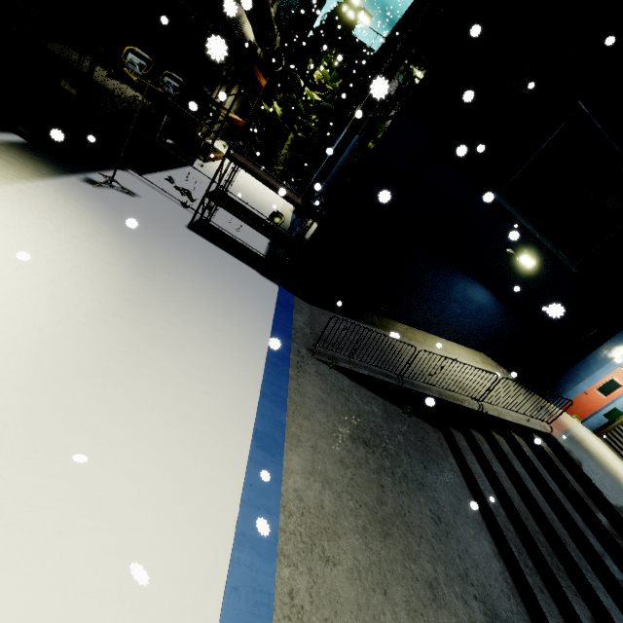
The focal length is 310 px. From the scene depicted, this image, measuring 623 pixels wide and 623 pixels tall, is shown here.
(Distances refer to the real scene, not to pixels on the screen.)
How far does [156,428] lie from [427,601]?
3.92 metres

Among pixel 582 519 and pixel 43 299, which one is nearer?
pixel 43 299

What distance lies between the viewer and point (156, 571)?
8.34 feet

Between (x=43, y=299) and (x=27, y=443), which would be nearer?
(x=27, y=443)

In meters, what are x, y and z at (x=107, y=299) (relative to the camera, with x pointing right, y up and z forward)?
(-2.92, 0.17, 4.46)

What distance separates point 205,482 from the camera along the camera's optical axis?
3.32m

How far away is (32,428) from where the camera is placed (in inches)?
109

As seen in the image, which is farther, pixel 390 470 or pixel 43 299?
pixel 390 470

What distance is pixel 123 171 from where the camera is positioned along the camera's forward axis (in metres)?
8.09

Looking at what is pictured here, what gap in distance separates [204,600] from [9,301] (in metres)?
3.70

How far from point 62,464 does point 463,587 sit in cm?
527

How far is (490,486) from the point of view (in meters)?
6.61

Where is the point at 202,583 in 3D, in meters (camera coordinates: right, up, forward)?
(-0.93, -2.34, 2.68)

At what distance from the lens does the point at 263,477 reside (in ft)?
12.2

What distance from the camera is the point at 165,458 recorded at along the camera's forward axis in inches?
129

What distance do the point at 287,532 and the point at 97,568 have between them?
180 cm

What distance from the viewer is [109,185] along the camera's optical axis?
701cm

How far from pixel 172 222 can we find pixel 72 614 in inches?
282

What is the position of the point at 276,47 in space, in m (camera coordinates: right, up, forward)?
(-1.72, 13.18, 15.54)

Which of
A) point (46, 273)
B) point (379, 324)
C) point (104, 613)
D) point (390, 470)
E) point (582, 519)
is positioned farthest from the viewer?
point (379, 324)

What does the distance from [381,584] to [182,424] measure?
2.99 metres

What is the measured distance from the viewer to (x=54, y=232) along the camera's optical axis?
4.84 metres

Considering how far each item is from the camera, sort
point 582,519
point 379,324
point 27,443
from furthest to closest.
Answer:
point 379,324
point 582,519
point 27,443
